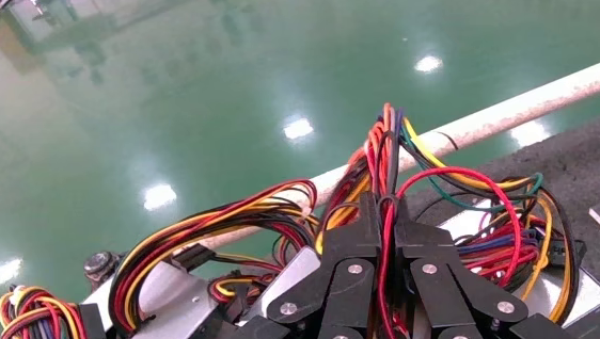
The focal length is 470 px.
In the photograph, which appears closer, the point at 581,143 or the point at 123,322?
the point at 123,322

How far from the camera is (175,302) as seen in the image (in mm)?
261

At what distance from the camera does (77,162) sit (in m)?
2.619

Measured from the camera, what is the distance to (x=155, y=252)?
0.268 meters

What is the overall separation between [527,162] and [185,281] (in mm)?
385

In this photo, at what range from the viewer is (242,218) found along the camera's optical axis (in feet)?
0.974

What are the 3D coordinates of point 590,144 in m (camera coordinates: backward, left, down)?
(-0.475, -0.315, -0.028)

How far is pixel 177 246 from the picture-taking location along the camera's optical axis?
275 mm

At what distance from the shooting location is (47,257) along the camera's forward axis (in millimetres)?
2075

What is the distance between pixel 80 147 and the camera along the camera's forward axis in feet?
8.969

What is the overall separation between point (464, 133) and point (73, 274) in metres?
1.893

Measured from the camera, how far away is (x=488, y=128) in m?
0.440

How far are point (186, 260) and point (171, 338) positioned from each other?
0.179 ft

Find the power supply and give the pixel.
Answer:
(525, 296)

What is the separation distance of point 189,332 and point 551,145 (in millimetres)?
431

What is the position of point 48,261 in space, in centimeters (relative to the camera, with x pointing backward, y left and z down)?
(-204.9, 105.0, 39.3)
